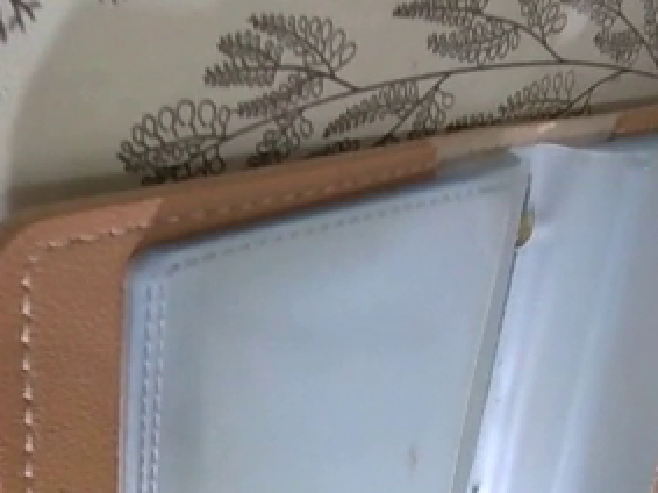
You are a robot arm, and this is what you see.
As for pixel (303, 310) and pixel (70, 47), the farther away is pixel (303, 310).
Straight-line distance, pixel (105, 303) to pixel (619, 447): 12.0 cm.
The depth of pixel (70, 166) is 8.4 cm.
